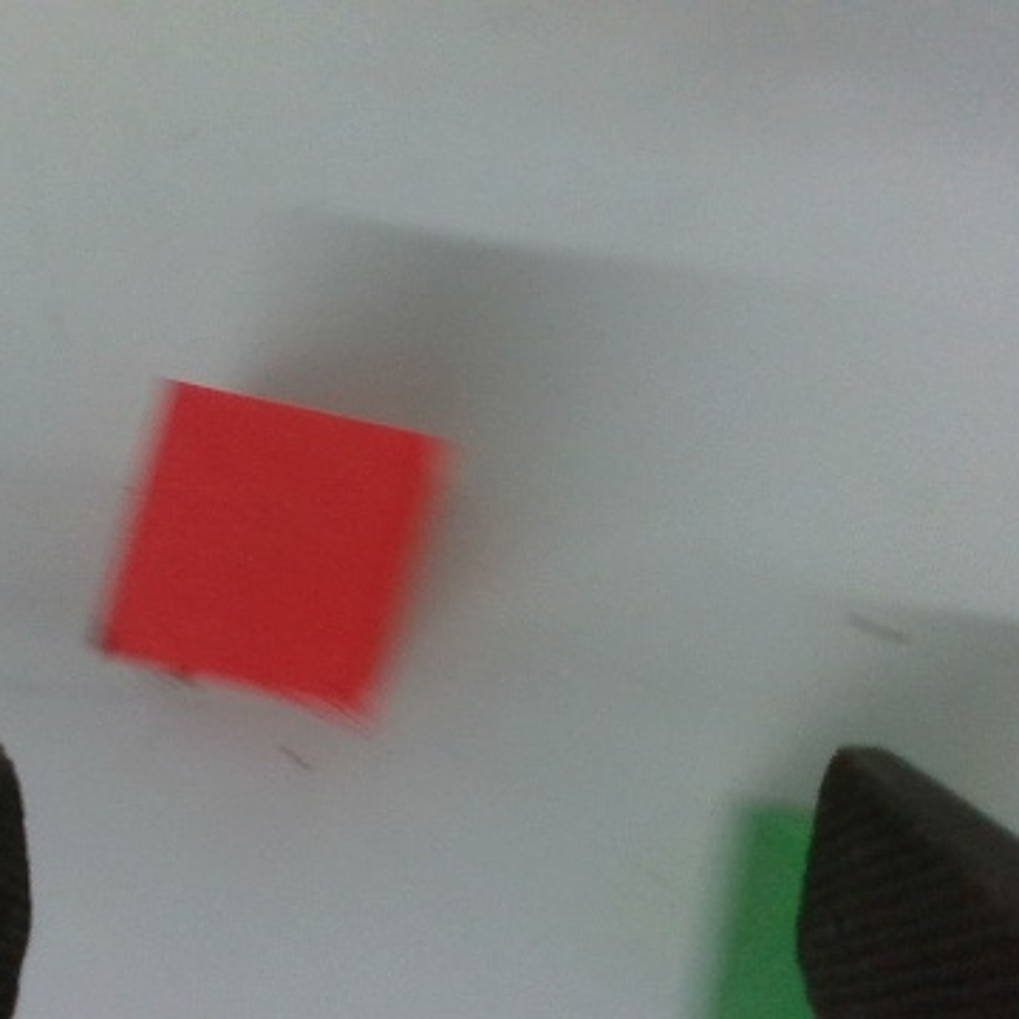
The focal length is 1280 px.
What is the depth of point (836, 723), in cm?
26.9
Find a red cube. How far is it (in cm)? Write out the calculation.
Pixel: (270, 553)
Opposite edges: (234, 681), (308, 410)
Span in pixels = √((308 − 234)² + (681 − 410)²) = 281 px
Actual span ≈ 4.0 cm
Distance from the camera = focal length × actual span ÷ span in pixels = 1280 × 4.0 ÷ 281 = 18.2 cm
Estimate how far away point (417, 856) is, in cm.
27.1
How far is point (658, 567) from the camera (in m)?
0.271
